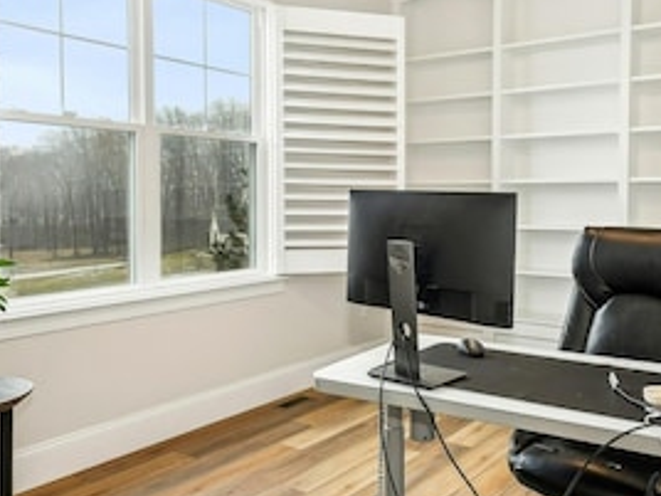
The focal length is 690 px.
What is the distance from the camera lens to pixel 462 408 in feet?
5.28

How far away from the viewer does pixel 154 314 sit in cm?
349

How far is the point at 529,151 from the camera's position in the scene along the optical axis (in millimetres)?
4443

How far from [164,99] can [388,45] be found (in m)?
1.53

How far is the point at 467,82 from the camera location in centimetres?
468

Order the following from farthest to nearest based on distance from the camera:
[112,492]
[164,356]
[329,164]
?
[329,164] → [164,356] → [112,492]

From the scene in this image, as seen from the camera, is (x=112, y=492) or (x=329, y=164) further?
(x=329, y=164)

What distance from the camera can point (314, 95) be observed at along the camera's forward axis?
165 inches

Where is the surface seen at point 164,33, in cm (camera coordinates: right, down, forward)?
(-84, -111, 358)

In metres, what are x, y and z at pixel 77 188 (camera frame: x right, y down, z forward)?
(-1.15, -0.28, 3.29)

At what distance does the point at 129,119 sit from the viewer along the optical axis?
342 centimetres

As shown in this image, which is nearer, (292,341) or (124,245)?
(124,245)

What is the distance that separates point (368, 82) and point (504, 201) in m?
2.89

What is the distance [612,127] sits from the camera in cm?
398

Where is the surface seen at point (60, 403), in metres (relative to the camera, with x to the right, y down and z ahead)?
(-1.15, 0.67, 3.11)

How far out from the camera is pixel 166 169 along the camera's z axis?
143 inches

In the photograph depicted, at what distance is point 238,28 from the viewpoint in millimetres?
3987

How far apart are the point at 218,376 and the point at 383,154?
1700 millimetres

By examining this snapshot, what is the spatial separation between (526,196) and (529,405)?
10.3 ft

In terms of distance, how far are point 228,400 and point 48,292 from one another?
1.16m

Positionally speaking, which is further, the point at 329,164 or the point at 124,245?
the point at 329,164

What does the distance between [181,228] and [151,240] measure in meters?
0.24

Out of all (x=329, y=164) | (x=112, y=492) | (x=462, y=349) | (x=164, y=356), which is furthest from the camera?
(x=329, y=164)
